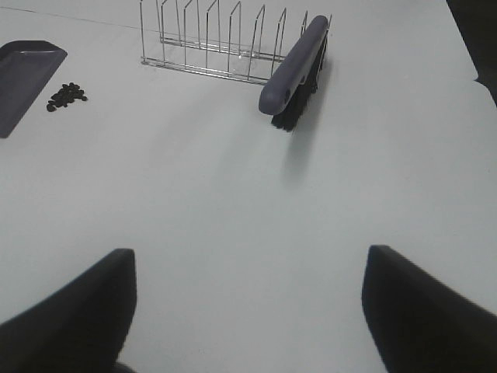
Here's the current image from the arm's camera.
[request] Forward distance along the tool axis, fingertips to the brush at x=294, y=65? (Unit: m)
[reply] 0.366
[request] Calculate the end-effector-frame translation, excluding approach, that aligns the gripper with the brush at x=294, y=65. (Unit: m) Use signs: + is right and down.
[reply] 0.061, -0.027
